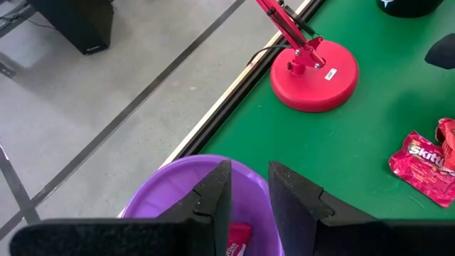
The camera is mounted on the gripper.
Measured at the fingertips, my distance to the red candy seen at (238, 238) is 24 centimetres.
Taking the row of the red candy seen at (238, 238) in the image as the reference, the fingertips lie above it.
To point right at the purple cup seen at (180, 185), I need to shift 7 centimetres to the left and 10 centimetres down.
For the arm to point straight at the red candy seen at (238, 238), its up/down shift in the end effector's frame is 19 centimetres down.
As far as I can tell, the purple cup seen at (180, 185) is 27 centimetres from the camera.
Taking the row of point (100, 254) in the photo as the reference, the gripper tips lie above it.
